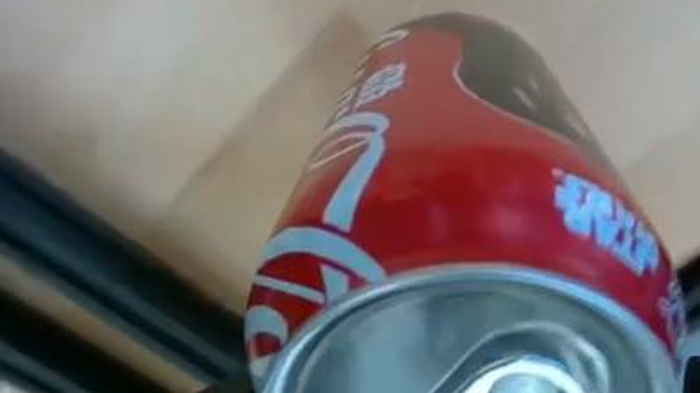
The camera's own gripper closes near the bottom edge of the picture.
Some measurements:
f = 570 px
in the cam frame, jaws up or down toward the can

up

L/R offset to the can from the tips?

left 0.5 centimeters

